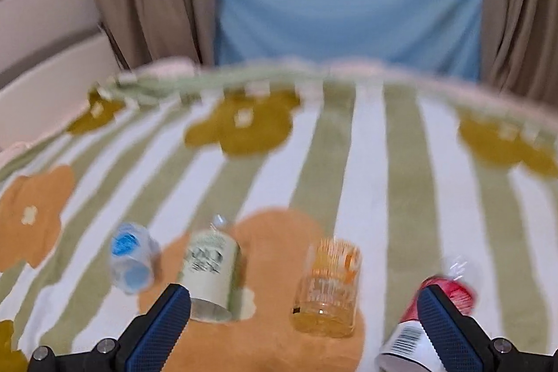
A curtain is lowered over the photo from its top edge. Which of the blue cup seen at x=133, y=259 or the big orange flower seen at x=257, y=332 gets covered first?
the blue cup
In this photo, which way should my eyes move to go from the blue cup seen at x=133, y=259 to the orange cup seen at x=327, y=288, right or left?
right
If the red cup seen at x=410, y=347 were pushed sideways until it fit snugly against the big orange flower seen at x=257, y=332, which way would it travel in the photo, right or left?
left
